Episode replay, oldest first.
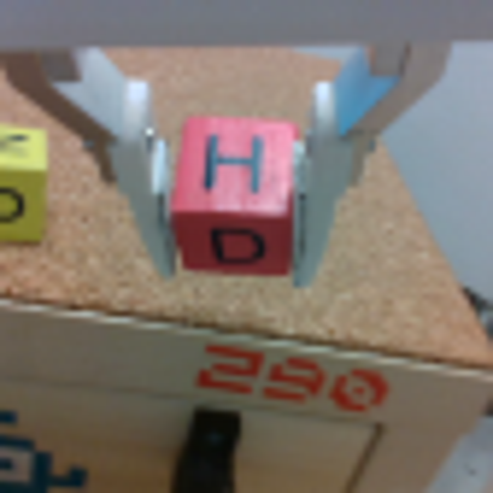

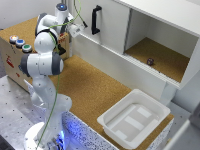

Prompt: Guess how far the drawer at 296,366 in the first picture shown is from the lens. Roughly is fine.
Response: 247 millimetres

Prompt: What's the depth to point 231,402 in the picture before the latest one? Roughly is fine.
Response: 257 millimetres

